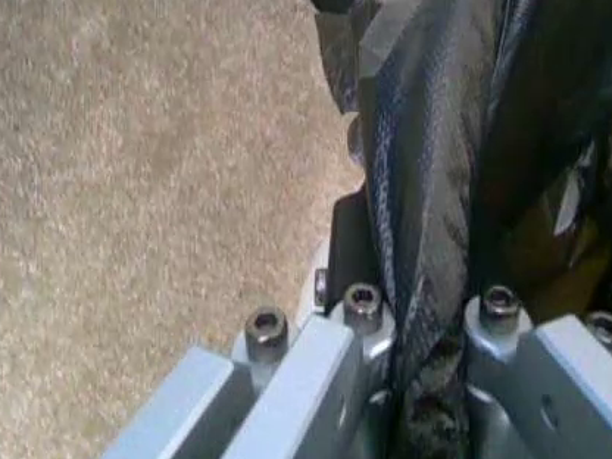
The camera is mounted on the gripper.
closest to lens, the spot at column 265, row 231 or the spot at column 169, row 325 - The spot at column 169, row 325.
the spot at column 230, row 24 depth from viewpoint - 16.0 inches.
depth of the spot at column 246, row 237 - 16.7 inches.
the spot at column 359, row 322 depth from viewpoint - 3.6 inches.
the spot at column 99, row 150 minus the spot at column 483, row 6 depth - 10.0 inches.
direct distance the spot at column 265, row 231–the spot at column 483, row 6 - 14.1 inches.
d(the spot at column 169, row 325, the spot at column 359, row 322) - 12.3 inches.
